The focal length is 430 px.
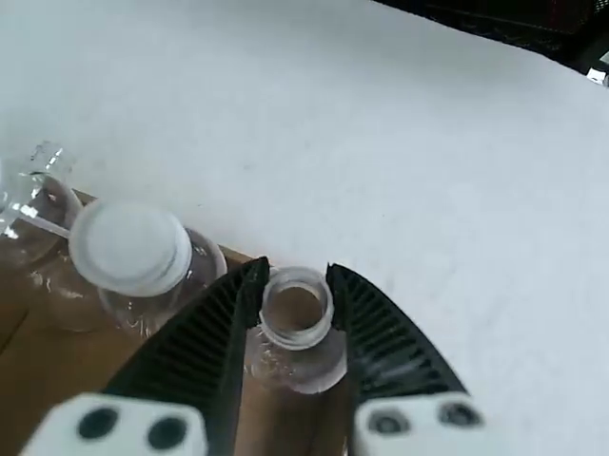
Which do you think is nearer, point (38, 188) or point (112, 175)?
point (38, 188)

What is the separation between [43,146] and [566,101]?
0.363 meters

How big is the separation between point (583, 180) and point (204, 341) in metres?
0.294

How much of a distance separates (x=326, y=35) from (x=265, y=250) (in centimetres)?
18.6

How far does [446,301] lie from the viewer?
9.67 inches

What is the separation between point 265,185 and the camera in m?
0.268

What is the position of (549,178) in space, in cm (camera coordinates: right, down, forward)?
(16.8, -3.0, 29.2)

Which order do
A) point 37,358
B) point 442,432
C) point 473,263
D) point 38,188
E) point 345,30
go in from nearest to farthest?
1. point 442,432
2. point 38,188
3. point 37,358
4. point 473,263
5. point 345,30

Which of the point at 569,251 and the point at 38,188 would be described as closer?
the point at 38,188

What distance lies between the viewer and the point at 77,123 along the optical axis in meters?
0.274

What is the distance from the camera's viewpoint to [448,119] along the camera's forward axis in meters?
0.306

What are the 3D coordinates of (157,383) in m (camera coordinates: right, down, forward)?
(-0.028, 0.032, 0.087)

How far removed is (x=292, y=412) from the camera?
211mm

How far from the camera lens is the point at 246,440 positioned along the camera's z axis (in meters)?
0.204

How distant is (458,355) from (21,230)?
0.685 feet

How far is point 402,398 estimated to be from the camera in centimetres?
8.2

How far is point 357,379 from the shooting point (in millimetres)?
88
